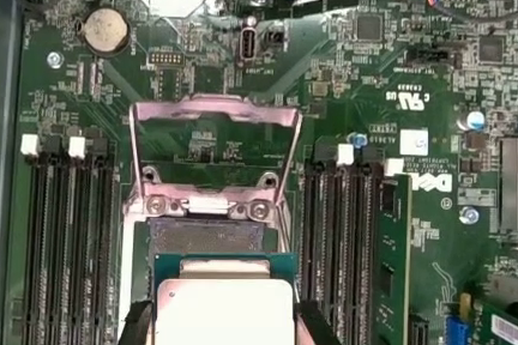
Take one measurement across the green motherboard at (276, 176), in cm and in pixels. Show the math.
Actual size ≈ 22.7 cm
Edges: (13, 168), (502, 183)
Size in the image = sqrt((502 - 13)^2 + (183 - 168)^2) = 489 px
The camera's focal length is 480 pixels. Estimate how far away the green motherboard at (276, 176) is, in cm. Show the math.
Distance = focal length * actual size / size in the image = 480 * 22.7 / 489 = 22.3 cm
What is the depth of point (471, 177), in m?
0.220
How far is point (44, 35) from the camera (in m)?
0.225
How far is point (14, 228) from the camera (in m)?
0.217
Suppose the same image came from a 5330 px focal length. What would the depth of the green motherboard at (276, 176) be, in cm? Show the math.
Distance = focal length * actual size / size in the image = 5330 * 22.7 / 489 = 247.4 cm
